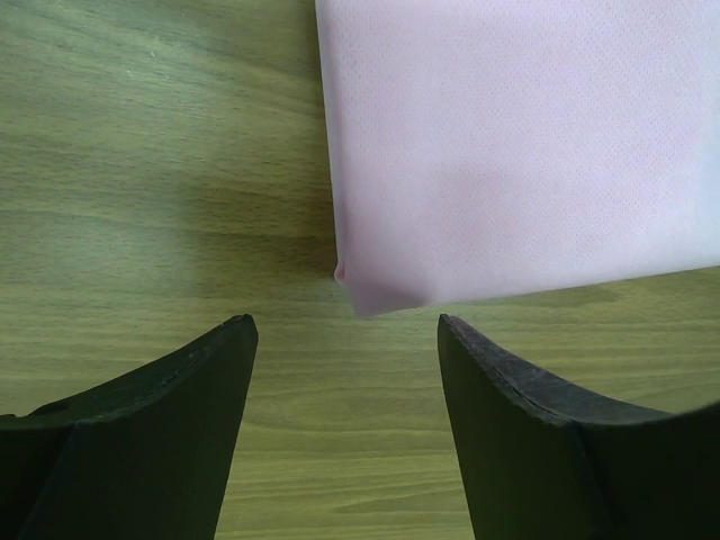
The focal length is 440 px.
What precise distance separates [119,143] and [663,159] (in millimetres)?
187

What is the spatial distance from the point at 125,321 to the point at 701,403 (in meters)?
0.299

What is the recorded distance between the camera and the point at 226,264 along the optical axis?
0.527ft

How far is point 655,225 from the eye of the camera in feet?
0.548

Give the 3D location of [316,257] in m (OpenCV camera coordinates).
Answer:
(-0.017, -0.007, 0.166)

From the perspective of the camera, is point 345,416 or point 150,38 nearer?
point 150,38

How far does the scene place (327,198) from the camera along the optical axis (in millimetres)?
158

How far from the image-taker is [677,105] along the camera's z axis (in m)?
0.153

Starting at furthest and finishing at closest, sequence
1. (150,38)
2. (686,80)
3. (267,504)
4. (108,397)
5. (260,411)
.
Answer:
1. (267,504)
2. (260,411)
3. (686,80)
4. (150,38)
5. (108,397)

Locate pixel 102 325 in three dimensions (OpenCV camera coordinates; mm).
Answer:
(-96, 18, 161)

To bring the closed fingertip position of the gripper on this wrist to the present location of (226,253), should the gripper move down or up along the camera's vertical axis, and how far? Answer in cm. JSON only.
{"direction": "up", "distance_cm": 2.4}

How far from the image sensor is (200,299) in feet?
0.538

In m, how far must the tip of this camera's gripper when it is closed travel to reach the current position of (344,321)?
0.031

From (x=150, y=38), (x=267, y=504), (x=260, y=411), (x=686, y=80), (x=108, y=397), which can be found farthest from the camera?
(x=267, y=504)

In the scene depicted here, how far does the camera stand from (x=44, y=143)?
0.133 meters

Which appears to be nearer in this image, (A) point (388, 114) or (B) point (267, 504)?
(A) point (388, 114)

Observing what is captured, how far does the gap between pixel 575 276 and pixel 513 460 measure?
113mm

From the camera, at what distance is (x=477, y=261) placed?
15.9cm

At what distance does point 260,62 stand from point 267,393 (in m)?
0.128

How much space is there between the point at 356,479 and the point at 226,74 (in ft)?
0.620

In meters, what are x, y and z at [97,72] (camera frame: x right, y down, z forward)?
(-0.079, -0.060, 0.129)

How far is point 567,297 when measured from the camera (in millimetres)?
196

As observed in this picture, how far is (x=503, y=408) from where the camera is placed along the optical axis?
82 millimetres

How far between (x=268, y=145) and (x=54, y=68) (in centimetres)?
6.4

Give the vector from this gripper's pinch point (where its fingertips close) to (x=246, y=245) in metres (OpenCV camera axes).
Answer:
(-0.036, -0.027, 0.010)

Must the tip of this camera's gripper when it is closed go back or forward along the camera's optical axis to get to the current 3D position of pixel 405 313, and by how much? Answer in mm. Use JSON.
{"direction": "forward", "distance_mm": 35}
